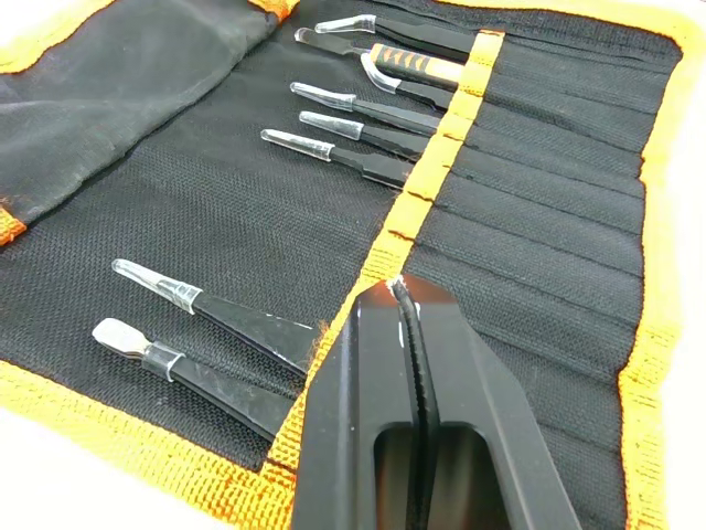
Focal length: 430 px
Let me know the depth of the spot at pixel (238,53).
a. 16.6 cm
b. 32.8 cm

a

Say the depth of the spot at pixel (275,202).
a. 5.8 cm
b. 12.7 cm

b

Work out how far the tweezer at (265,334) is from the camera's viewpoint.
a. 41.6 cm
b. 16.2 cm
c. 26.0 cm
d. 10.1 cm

d

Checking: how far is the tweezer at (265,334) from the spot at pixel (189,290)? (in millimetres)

23 mm

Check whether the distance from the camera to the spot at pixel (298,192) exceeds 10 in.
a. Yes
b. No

b

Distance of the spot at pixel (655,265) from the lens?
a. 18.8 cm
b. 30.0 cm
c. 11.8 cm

c

